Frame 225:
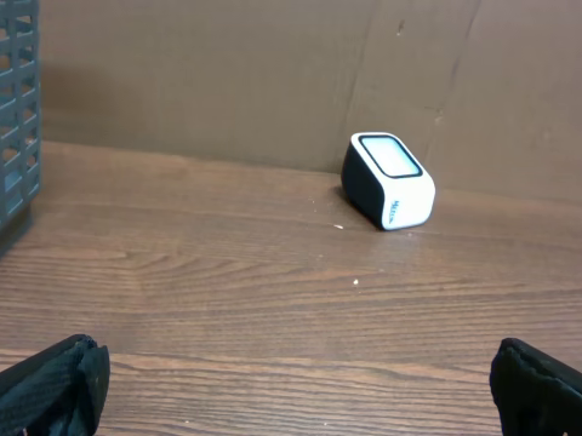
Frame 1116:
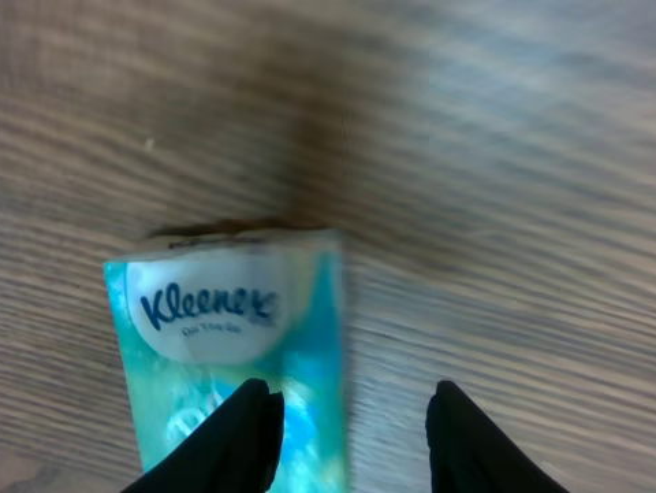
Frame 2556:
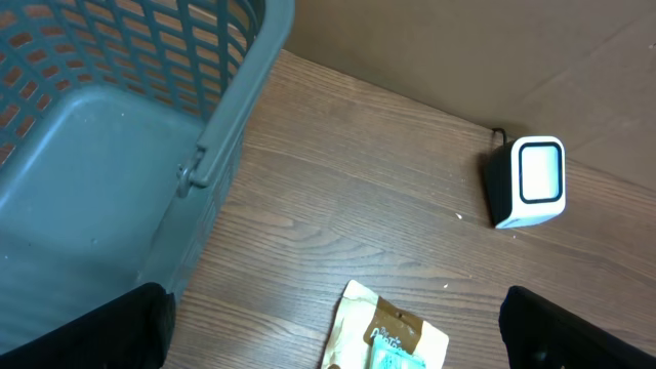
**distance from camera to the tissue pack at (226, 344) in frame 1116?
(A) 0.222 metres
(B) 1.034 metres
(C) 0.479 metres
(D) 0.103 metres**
D

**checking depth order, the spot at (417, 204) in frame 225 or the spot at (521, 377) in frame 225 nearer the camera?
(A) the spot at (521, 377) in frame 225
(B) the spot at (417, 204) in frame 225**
A

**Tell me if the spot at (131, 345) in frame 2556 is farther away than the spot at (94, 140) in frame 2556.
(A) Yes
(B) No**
B

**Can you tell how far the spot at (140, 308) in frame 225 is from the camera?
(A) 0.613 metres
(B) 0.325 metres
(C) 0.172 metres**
B

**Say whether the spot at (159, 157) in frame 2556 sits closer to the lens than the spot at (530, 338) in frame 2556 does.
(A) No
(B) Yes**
A

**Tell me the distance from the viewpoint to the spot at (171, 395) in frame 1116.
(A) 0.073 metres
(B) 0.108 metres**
B

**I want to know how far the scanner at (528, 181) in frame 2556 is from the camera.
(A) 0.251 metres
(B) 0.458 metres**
B

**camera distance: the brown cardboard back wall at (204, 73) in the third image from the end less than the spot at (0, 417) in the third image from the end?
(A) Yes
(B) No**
B

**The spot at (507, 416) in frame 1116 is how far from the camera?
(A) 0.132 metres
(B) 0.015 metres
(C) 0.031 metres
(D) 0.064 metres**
A

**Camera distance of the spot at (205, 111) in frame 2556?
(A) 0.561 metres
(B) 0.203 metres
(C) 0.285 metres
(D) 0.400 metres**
D

